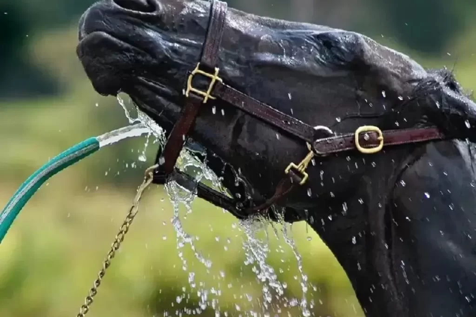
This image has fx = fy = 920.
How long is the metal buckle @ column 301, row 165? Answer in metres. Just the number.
0.06
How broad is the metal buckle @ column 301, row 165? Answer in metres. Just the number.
0.03
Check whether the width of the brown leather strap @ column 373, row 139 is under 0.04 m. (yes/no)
yes
